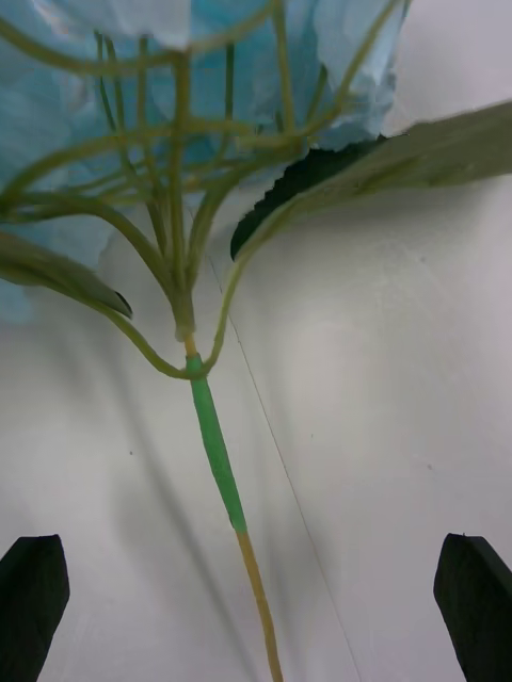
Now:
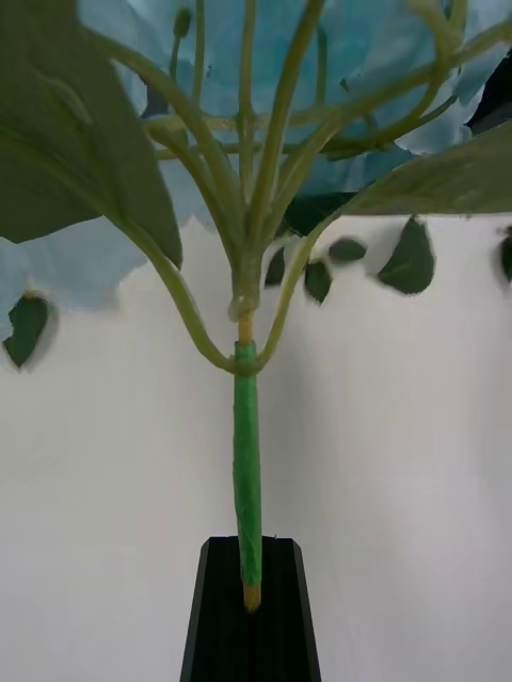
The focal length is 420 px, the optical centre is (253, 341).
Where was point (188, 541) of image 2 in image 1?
out of view
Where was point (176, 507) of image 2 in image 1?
out of view
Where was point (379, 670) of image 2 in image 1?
[410, 659]
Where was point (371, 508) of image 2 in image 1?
[390, 297]
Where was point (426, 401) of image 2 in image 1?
out of view
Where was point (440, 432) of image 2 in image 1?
out of view
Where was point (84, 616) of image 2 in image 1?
out of view
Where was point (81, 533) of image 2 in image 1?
out of view
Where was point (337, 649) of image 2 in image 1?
[300, 623]
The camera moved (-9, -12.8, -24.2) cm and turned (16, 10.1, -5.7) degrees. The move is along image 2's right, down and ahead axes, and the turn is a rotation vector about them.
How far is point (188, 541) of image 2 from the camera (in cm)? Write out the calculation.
Match in image 1: out of view, so can't triangulate
Depth ≈ 33.0 cm
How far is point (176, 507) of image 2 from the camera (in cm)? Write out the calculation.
Match in image 1: out of view, so can't triangulate
Depth ≈ 33.2 cm
